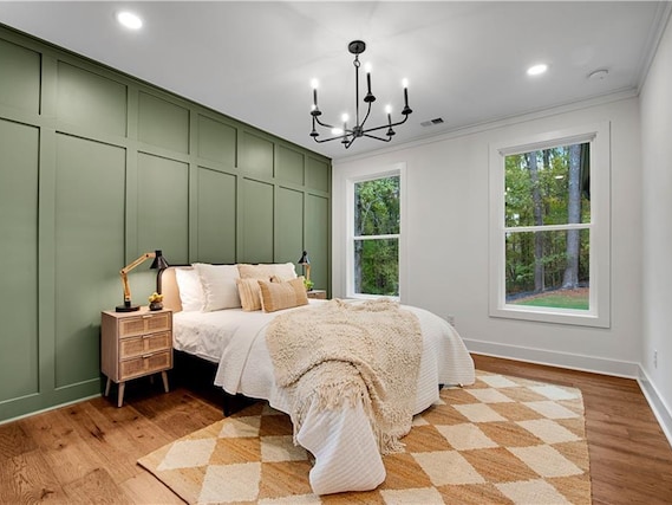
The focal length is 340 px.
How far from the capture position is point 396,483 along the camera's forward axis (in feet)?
5.53

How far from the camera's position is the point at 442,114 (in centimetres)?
378

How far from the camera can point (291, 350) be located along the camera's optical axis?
208 centimetres

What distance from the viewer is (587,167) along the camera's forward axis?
358 cm

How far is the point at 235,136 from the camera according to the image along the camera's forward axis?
12.8 feet

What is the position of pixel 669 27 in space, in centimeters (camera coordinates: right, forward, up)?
(211, 223, 143)

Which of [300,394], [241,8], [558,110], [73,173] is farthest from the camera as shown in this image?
[558,110]

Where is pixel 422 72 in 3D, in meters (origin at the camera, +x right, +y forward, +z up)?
(0.73, 2.94, 1.54)

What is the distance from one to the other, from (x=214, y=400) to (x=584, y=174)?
415cm

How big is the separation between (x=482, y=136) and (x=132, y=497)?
4.42 metres

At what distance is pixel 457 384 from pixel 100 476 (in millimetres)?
2536

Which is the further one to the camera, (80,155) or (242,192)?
(242,192)

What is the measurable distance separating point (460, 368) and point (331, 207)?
10.8 feet

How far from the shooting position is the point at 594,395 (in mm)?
2836

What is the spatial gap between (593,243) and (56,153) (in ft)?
15.8

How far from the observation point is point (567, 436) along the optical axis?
7.09 feet

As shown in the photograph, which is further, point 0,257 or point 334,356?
point 0,257

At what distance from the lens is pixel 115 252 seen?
2.86 meters

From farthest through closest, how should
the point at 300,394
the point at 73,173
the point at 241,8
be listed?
the point at 73,173
the point at 241,8
the point at 300,394

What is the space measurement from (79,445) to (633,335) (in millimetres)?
4510

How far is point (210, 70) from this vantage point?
9.35ft

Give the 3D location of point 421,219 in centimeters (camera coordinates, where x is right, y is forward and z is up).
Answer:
(110, 448, 43)

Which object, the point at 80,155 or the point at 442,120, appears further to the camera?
the point at 442,120
